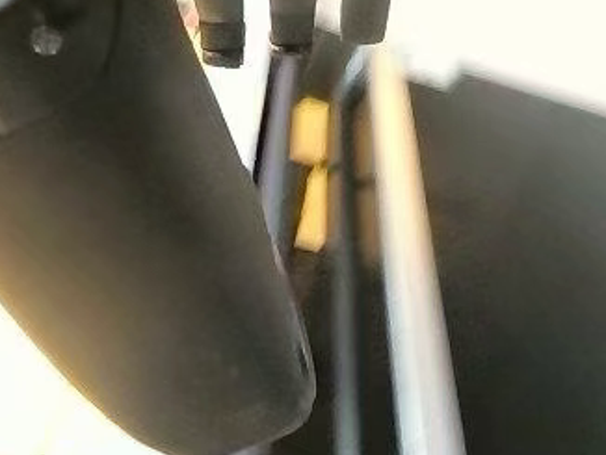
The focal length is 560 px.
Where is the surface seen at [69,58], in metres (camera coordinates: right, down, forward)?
(-0.022, -0.016, 0.050)

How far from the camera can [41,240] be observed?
0.201 ft

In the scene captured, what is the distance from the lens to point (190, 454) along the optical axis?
0.097 meters

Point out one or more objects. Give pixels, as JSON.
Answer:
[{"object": "handle", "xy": [404, 311]}]

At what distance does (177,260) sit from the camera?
0.070 m

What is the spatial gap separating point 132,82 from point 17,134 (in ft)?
0.041

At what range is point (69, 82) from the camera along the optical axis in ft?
0.167

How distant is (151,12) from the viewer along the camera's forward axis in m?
0.057

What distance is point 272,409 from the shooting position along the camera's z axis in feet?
0.320

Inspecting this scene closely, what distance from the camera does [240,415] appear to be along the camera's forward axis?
3.68 inches

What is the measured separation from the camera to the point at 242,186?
0.080 metres

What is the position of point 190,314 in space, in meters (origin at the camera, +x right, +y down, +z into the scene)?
(-0.015, 0.012, 0.077)
